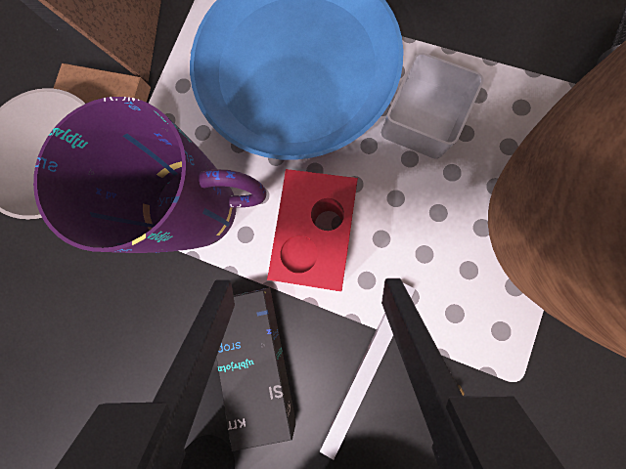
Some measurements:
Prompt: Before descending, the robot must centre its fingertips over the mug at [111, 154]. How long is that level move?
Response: ~12.9 cm

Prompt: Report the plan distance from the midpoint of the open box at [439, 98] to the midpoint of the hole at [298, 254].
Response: ~16.5 cm

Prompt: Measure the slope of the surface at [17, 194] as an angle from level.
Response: ~57°

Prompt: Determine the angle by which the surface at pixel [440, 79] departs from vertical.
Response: ~0°

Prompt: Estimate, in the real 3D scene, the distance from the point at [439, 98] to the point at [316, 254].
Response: ~18.4 cm

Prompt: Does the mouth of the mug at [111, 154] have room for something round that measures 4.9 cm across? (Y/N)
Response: Y

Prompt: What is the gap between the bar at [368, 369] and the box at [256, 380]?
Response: ~2.5 cm

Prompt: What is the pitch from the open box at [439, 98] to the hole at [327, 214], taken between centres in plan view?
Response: ~13.0 cm

